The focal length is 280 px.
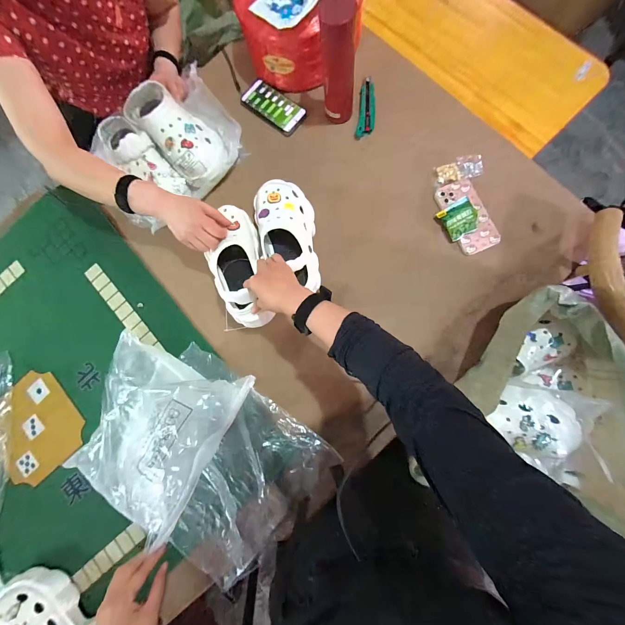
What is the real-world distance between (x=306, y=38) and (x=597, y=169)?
1.23m

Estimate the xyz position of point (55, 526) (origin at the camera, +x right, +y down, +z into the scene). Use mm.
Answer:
(-556, 463, 613)

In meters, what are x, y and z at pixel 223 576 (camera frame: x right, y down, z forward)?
(-0.171, 0.504, 0.541)

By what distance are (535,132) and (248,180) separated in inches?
25.58

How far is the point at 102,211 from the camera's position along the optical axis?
66.3 centimetres

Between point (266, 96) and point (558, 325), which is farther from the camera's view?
point (266, 96)

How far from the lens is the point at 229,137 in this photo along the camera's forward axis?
0.64 m

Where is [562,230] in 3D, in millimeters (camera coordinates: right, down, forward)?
(520, -170, 588)

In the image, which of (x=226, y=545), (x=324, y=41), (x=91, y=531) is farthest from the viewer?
(x=91, y=531)

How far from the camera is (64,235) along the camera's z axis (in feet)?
2.18

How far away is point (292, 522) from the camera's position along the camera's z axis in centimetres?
56.8

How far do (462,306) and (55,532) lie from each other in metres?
0.99

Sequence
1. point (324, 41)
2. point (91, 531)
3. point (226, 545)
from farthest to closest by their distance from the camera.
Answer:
point (91, 531) > point (226, 545) > point (324, 41)

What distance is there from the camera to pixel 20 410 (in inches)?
24.89

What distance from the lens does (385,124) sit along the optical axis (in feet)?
2.13

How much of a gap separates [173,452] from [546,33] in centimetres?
110.1

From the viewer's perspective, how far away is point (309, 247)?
1.826 ft

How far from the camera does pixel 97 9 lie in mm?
547

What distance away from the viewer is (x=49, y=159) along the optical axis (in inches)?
20.39

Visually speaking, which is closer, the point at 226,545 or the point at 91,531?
the point at 226,545

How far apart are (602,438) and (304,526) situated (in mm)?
625

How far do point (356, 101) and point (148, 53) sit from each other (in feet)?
1.72

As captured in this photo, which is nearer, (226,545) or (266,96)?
(226,545)
